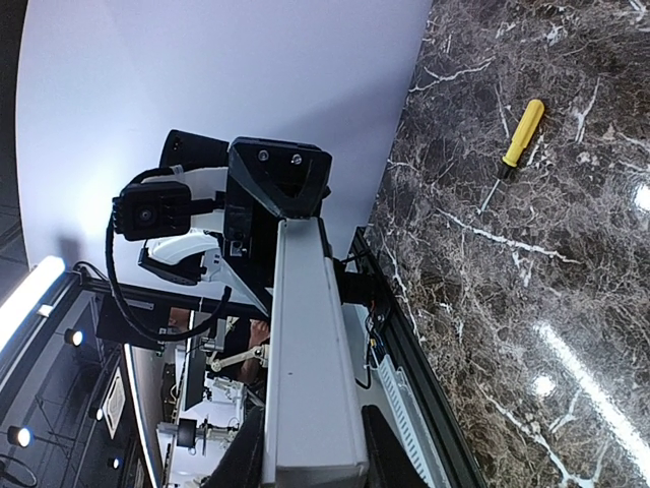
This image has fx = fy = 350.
(1) Going to the black frame rail at [457, 458] and then back again, does the gripper move leftward first, in the camera's view?
Solution: no
(2) If the items were numbered upward starting from the bottom of the picture, which of the yellow-handled screwdriver at [529, 122] or the black frame rail at [457, 458] gets the larger number?
Solution: the yellow-handled screwdriver
(3) Suppose a robot drags the yellow-handled screwdriver at [529, 122] a little to the right. Relative to the image, is that toward the centre or away from the centre?
Solution: away from the centre
(4) If the next step is backing off from the yellow-handled screwdriver at [529, 122], which way, left or right in the camera image, should the gripper head?
Solution: left
